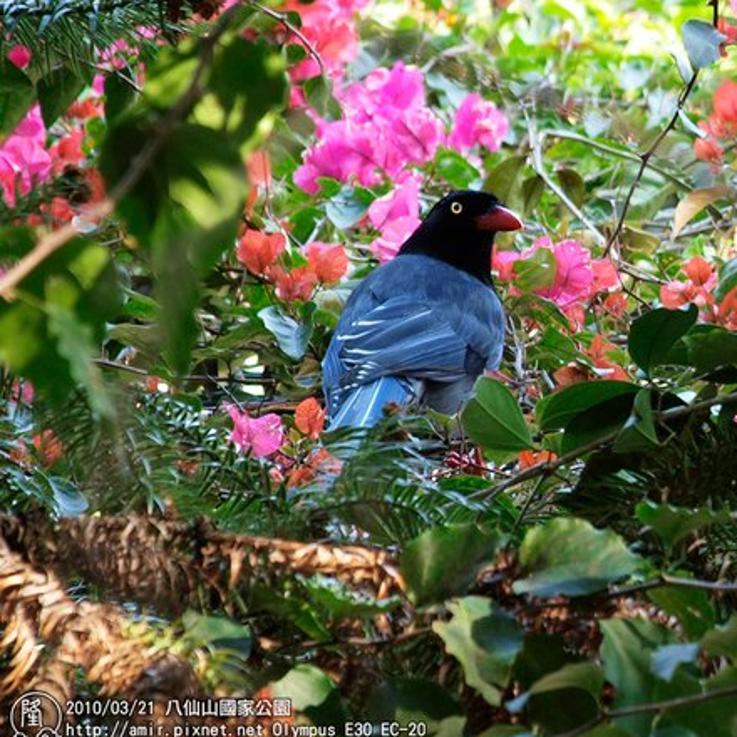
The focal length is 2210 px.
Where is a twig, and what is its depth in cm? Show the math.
Position in the image: (647, 161)
Edge pixels: (603, 255), (695, 71)
Size in pixels = sqrt((695 - 603)^2 + (255 - 71)^2) = 206 px
Physical size: about 14.3 cm
Depth = focal length * physical size / size in pixels = 2210 * 14.3 / 206 = 153.4 cm
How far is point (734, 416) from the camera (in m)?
0.951
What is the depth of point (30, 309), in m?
0.784
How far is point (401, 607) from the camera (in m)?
0.851
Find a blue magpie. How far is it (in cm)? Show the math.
Position in the image: (422, 317)
Edge pixels: (349, 426), (499, 201)
Size in pixels = sqrt((499 - 349)^2 + (426 - 201)^2) = 270 px
Physical size: about 22.5 cm
Depth = focal length * physical size / size in pixels = 2210 * 22.5 / 270 = 184.2 cm
